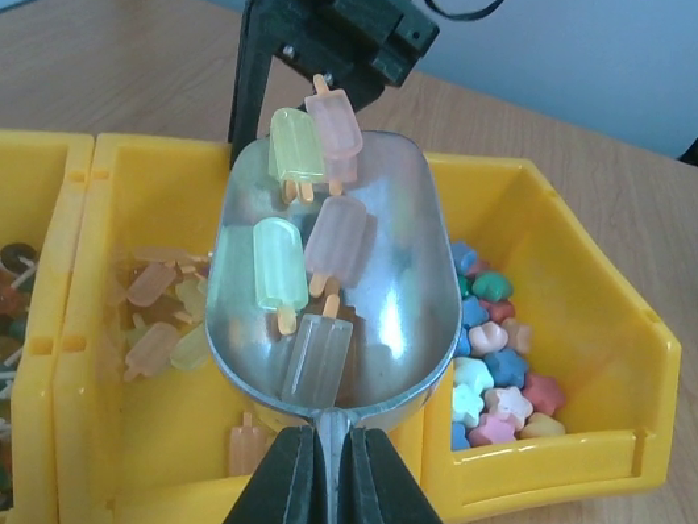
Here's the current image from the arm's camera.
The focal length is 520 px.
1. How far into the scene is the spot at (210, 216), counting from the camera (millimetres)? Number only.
278
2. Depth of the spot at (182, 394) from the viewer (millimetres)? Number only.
235
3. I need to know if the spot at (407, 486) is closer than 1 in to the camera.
no
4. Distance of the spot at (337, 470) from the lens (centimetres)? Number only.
8.4
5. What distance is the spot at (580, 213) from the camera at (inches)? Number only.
17.2
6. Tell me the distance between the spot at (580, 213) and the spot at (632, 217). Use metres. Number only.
0.054
